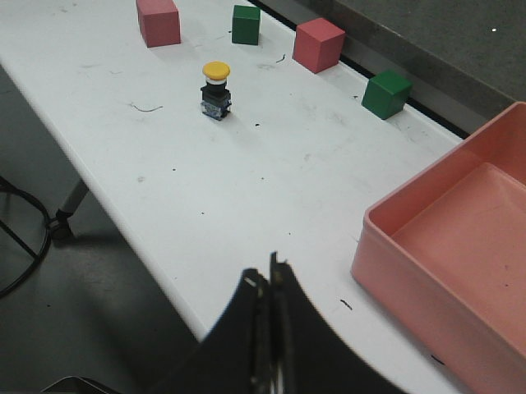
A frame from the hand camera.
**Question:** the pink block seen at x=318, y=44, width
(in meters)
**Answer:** About 0.079 m.

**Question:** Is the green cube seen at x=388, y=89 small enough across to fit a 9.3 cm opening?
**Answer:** Yes.

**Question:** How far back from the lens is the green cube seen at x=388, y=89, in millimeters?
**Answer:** About 600 mm.

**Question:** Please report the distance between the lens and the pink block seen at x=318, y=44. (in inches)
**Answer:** About 26.0 in.

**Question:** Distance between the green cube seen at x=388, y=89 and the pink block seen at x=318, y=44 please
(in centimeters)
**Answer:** About 14.2 cm.

